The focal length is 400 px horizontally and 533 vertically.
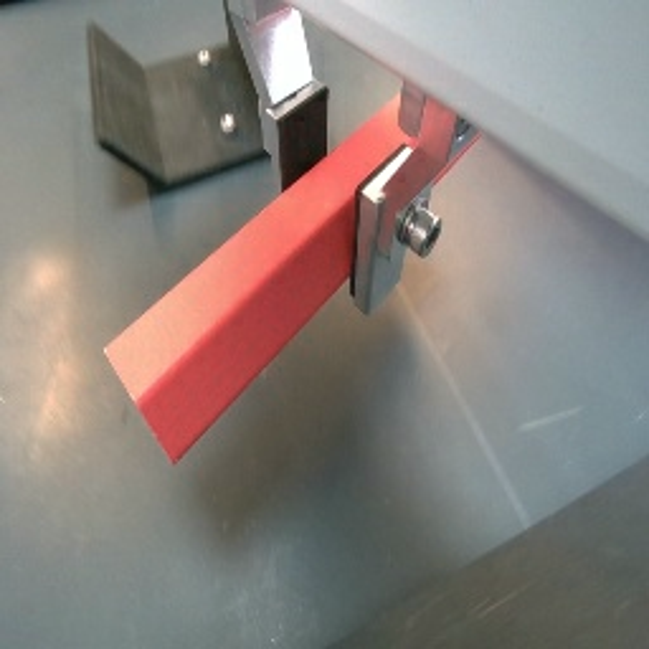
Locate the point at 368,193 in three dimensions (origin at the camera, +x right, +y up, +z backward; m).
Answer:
(0.016, 0.031, -0.124)

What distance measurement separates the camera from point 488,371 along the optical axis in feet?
0.586

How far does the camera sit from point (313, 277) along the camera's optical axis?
0.453 ft

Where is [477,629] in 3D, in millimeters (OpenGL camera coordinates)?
(46, -65, -111)

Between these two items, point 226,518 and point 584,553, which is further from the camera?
point 226,518

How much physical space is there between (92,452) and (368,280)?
4.99 inches

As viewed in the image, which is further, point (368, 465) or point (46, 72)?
point (46, 72)

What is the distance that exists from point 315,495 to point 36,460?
11.8cm

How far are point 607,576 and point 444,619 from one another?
4.6 cm

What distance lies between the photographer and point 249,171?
0.824 ft

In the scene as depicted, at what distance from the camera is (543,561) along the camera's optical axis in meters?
0.124

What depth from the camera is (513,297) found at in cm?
19.8

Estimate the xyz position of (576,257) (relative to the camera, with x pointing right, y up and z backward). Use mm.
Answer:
(139, 27, -210)

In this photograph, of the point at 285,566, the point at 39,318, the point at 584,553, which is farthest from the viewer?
the point at 39,318

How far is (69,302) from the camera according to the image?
20.4 cm

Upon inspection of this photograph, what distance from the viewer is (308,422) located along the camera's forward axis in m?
0.169

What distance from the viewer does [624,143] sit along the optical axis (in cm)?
5.3

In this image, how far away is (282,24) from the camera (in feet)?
0.458

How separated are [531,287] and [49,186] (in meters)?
0.289

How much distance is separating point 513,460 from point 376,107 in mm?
203

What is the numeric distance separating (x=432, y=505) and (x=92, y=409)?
148 millimetres

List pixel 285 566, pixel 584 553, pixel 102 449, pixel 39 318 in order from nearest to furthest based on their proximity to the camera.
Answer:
pixel 584 553, pixel 285 566, pixel 102 449, pixel 39 318

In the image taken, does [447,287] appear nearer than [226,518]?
No
